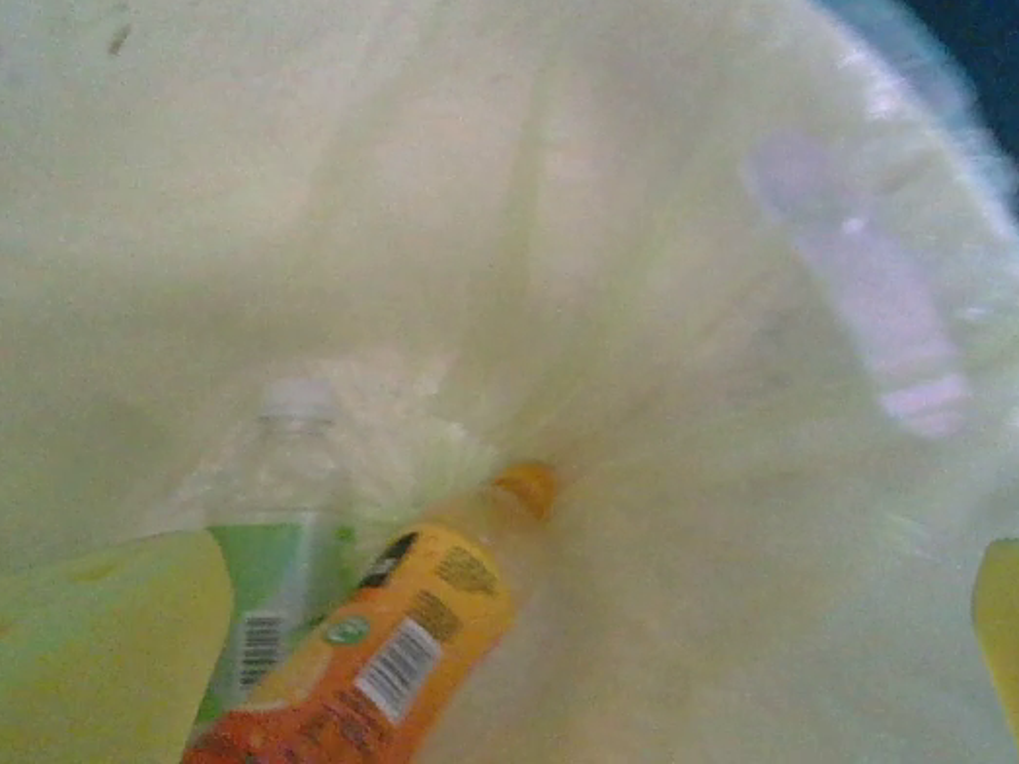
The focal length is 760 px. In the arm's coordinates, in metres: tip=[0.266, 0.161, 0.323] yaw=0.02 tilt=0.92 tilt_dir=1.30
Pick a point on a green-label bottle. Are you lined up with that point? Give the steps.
Green-label bottle: at (277, 501)
Going straight down, the gripper lands at: (390, 596)
Error right in the image ≈ -0.048 m
Error up in the image ≈ 0.041 m
Image right, in the arm's axes = (cos(yaw), sin(yaw)) = (cos(0.02), sin(0.02)) = (1.000, 0.020)
Image up, in the arm's axes = (-sin(yaw), cos(yaw)) = (-0.020, 1.000)
Move = error right × image right + error up × image up = -0.048 × (1.000, 0.020) + 0.041 × (-0.020, 1.000) = (-0.049, 0.040) m
New position = tip + move = (0.266, 0.161) + (-0.049, 0.040) = (0.217, 0.201) m
Length of the move = √((-0.049)² + 0.040²) = 0.063 m
Lined up (within 0.02 m)? 0.063 ≥ 0.02, so no
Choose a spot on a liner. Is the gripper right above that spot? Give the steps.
Liner: at (649, 316)
Going straight down, the gripper lands at: (390, 596)
Error right in the image ≈ 0.072 m
Error up in the image ≈ 0.095 m
Image right, in the arm's axes = (cos(yaw), sin(yaw)) = (cos(0.02), sin(0.02)) = (1.000, 0.020)
Image up, in the arm's axes = (-sin(yaw), cos(yaw)) = (-0.020, 1.000)
Move = error right × image right + error up × image up = 0.072 × (1.000, 0.020) + 0.095 × (-0.020, 1.000) = (0.070, 0.096) m
New position = tip + move = (0.266, 0.161) + (0.070, 0.096) = (0.336, 0.257) m
Length of the move = √(0.070² + 0.096²) = 0.119 m
Lined up (within 0.02 m)? 0.119 ≥ 0.02, so no
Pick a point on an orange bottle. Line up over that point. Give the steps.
Orange bottle: at (386, 657)
Going straight down, the gripper lands at: (390, 596)
Error right in the image ≈ 0.000 m
Error up in the image ≈ -0.021 m
Image right, in the arm's axes = (cos(yaw), sin(yaw)) = (cos(0.02), sin(0.02)) = (1.000, 0.020)
Image up, in the arm's axes = (-sin(yaw), cos(yaw)) = (-0.020, 1.000)
Move = error right × image right + error up × image up = 0.000 × (1.000, 0.020) + (-0.021) × (-0.020, 1.000) = (0.000, -0.021) m
New position = tip + move = (0.266, 0.161) + (0.000, -0.021) = (0.266, 0.140) m
Length of the move = √(0.000² + (-0.021)²) = 0.021 m
Lined up before moving (within 0.02 m)? 0.021 ≥ 0.02, so no
